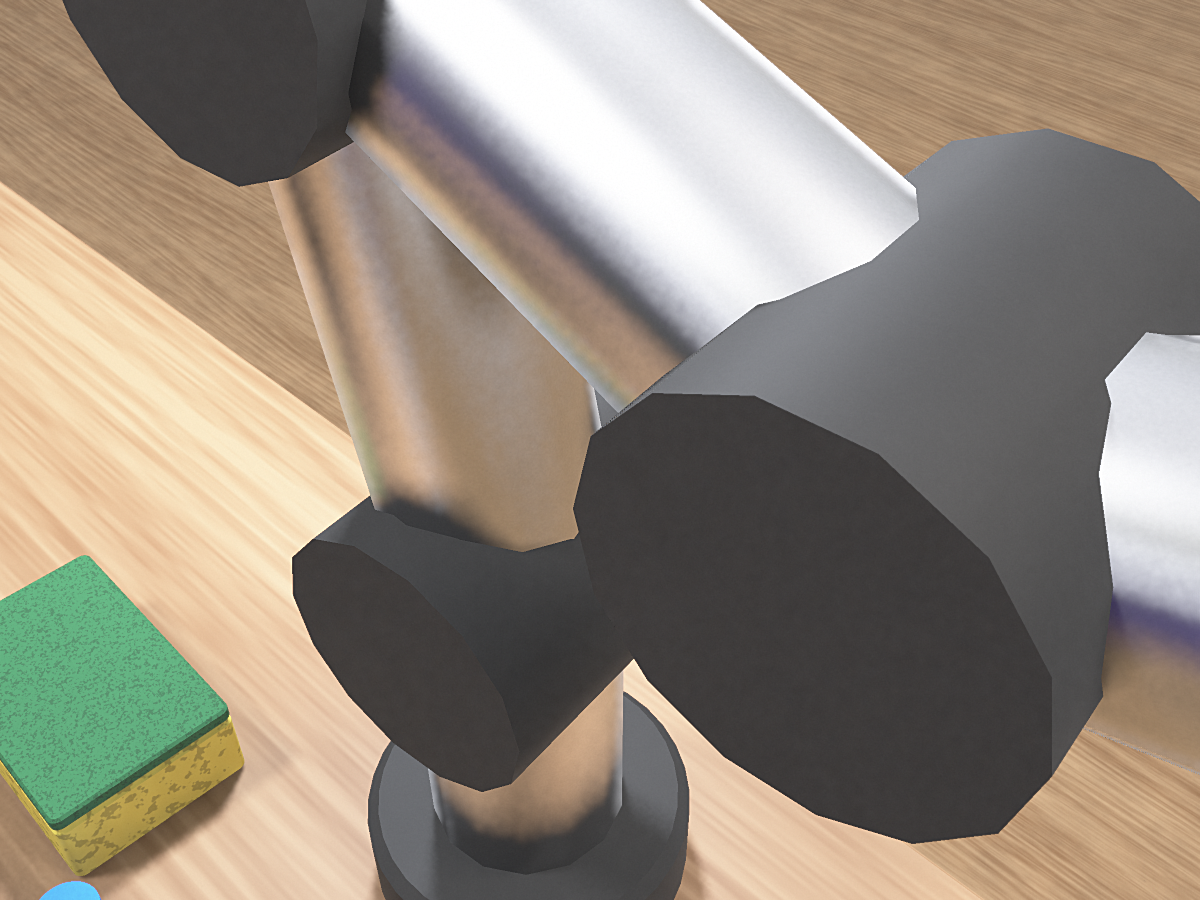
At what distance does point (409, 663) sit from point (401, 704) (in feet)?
0.075

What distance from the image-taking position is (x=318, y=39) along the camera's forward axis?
0.726ft

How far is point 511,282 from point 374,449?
0.317ft

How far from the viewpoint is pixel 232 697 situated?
0.508m

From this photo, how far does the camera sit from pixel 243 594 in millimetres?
546

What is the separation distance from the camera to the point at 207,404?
2.082 ft

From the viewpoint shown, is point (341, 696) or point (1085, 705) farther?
point (341, 696)

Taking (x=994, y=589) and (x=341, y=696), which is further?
(x=341, y=696)

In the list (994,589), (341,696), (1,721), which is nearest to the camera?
(994,589)

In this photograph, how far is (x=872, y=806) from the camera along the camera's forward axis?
20.4 cm

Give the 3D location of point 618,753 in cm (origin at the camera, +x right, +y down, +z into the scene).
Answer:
(0.6, 9.3, 40.8)

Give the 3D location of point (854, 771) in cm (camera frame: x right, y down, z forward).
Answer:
(3.9, 4.9, 20.2)

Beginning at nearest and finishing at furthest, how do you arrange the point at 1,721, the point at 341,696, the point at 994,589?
the point at 994,589
the point at 1,721
the point at 341,696

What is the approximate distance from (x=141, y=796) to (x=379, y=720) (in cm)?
13.3

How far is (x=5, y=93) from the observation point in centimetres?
279.6

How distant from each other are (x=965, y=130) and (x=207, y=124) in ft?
8.537

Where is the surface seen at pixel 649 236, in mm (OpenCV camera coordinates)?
(8, -33, 206)

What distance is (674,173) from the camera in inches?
8.08

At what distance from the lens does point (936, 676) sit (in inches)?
7.01

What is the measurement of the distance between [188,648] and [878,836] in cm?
27.2

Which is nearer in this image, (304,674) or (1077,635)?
(1077,635)

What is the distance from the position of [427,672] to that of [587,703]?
0.046 m

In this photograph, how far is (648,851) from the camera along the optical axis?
420 mm
